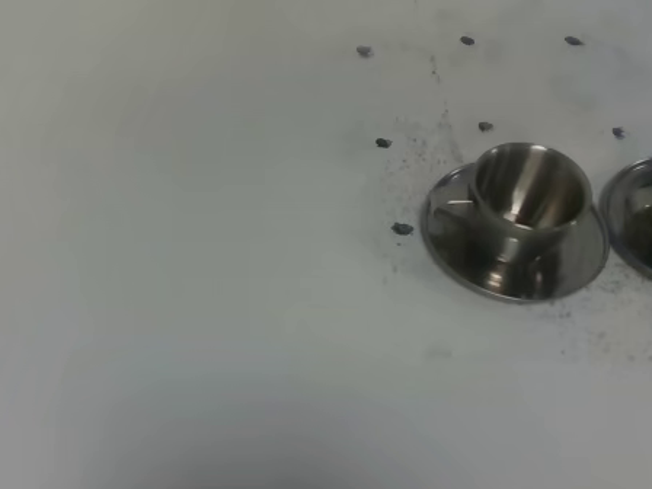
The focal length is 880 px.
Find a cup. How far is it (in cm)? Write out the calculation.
Pixel: (529, 191)
Edges: (476, 209), (590, 191)
Apparent span = sqrt((590 - 476)^2 + (209 - 191)^2) = 115 px
Actual span: about 5.6 cm
Depth = focal length * actual span / apparent span = 880 * 5.6 / 115 = 42.9 cm
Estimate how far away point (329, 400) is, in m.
0.397
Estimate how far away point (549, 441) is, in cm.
38.9
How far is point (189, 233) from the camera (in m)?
0.451
